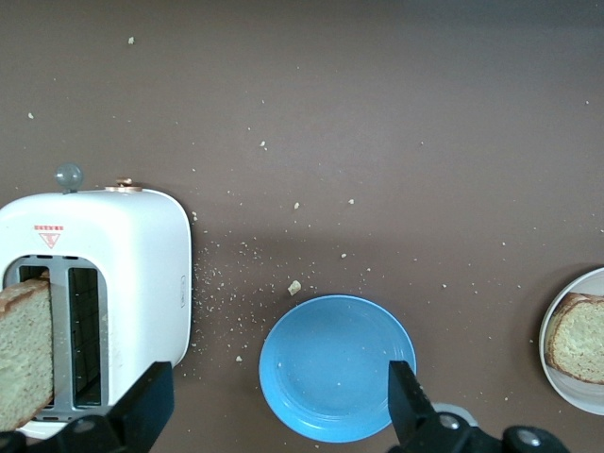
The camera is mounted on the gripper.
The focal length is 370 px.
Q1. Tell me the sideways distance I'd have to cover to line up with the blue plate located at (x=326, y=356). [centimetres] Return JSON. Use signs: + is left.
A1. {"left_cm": -3.7}

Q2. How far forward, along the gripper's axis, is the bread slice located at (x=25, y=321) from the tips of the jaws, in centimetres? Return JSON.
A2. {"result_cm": 11.9}

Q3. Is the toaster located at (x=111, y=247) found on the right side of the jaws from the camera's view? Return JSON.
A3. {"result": false}

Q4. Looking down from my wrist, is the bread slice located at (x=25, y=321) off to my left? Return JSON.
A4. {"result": true}

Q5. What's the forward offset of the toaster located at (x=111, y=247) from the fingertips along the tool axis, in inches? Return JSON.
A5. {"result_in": 5.6}

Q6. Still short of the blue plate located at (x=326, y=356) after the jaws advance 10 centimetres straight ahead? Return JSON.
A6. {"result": true}

